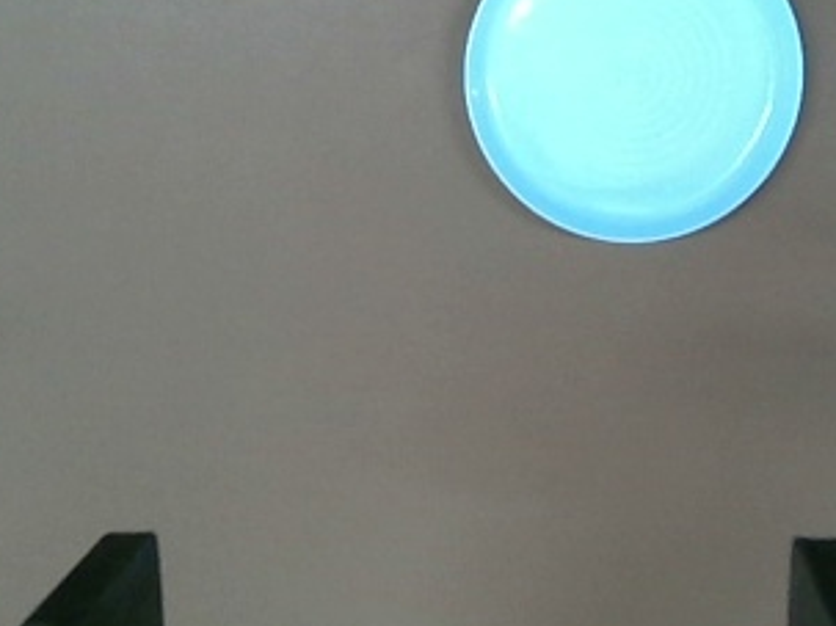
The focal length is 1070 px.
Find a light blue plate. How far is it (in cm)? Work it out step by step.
Pixel: (633, 51)
Edge pixels: (464, 73), (801, 73)
Size in the image = 801 - 464 = 337 px
Actual size ≈ 18.6 cm
Depth = focal length * actual size / size in the image = 1070 * 18.6 / 337 = 59.1 cm
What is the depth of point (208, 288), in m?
0.636
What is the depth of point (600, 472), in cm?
64.0
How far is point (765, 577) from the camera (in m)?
0.644
